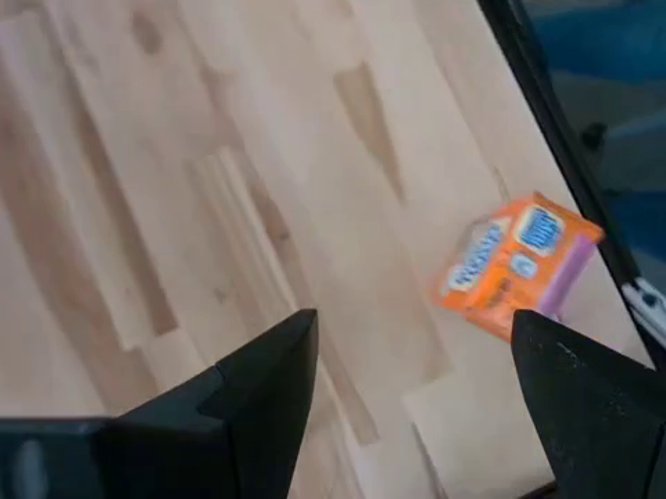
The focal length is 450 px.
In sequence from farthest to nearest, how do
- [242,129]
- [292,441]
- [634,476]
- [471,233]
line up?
[242,129] → [471,233] → [292,441] → [634,476]

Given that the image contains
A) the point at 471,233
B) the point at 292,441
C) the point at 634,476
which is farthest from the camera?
the point at 471,233

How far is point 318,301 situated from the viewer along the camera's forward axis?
0.345 m

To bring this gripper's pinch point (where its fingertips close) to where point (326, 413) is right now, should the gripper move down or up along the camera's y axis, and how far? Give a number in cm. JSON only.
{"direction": "down", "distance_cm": 10.4}

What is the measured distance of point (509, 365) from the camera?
0.329 metres

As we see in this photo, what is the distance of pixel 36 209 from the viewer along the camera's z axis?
37.0 cm

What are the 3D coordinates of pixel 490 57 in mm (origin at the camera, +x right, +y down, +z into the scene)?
(126, -154, 348)

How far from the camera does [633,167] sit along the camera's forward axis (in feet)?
1.107

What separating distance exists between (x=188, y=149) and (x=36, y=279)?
0.497 ft

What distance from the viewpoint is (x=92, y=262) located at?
0.363m

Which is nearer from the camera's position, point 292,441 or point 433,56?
point 292,441

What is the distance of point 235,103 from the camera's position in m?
0.363

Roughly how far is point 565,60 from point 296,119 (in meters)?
0.222

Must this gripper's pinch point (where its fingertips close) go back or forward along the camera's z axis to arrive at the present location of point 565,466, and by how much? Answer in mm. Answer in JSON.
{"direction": "back", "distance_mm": 30}

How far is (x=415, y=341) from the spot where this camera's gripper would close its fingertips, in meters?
0.238

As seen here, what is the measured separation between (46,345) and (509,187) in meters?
0.374

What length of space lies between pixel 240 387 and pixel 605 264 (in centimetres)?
34.6

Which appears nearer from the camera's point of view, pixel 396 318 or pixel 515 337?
pixel 515 337

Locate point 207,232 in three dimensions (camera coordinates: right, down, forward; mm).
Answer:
(-95, -13, 357)

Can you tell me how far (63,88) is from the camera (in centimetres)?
37.6

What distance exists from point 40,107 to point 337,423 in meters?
0.337

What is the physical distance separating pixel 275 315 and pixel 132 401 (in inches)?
4.89

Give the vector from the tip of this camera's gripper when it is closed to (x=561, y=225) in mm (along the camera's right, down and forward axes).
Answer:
(92, -32, 106)

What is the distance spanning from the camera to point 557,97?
1.126ft

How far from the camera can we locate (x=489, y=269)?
0.716 feet

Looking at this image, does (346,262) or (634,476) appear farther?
(346,262)

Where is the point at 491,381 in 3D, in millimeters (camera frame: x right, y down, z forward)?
(121, 101, 329)
